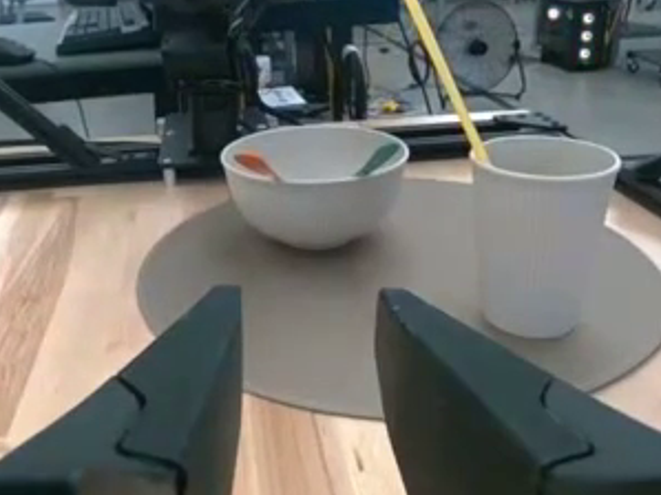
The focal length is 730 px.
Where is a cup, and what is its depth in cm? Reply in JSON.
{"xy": [562, 219], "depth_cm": 40.0}
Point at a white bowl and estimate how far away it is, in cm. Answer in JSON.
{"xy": [321, 208], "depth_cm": 53.1}
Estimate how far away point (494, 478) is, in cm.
6.8
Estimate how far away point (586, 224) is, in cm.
40.3
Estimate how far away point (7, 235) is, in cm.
64.2
